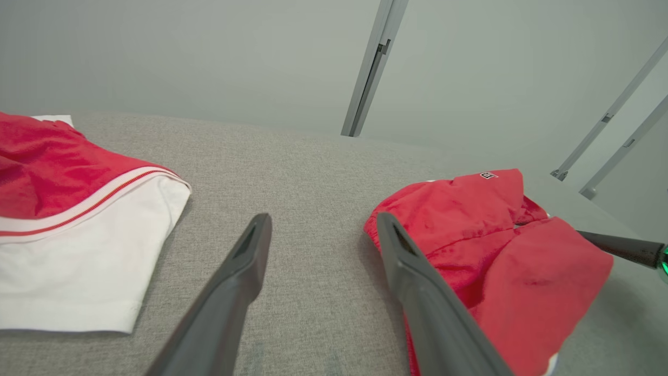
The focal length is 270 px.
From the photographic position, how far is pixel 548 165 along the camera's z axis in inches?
44.98

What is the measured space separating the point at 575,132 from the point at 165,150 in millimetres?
1397

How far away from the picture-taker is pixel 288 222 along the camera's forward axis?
0.776ft

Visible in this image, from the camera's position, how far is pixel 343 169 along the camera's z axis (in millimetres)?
341

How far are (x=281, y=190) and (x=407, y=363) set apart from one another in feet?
0.604

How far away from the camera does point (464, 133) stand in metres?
0.907

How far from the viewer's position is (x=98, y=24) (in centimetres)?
47.8

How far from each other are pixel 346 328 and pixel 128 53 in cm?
65.2

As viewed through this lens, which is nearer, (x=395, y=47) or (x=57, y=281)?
(x=57, y=281)

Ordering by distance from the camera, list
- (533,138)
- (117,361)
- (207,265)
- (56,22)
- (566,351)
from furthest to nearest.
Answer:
(533,138)
(56,22)
(566,351)
(207,265)
(117,361)

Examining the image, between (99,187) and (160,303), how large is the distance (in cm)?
10.2

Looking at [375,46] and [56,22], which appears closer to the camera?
[56,22]

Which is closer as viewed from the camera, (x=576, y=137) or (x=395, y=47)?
(x=395, y=47)

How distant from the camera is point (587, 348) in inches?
8.66

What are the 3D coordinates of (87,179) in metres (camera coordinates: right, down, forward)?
(-0.185, -0.007, 0.191)

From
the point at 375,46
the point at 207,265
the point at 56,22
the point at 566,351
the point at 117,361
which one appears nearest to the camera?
the point at 117,361

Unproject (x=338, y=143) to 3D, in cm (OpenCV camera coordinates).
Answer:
(0.7, -7.0, 42.6)

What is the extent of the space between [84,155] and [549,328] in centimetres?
37.2

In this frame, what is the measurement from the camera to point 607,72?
35.53 inches

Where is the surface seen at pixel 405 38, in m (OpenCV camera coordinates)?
(0.176, -0.369, 0.672)

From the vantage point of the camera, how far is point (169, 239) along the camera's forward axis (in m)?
0.192

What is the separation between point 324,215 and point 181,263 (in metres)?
0.126

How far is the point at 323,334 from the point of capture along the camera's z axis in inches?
6.63
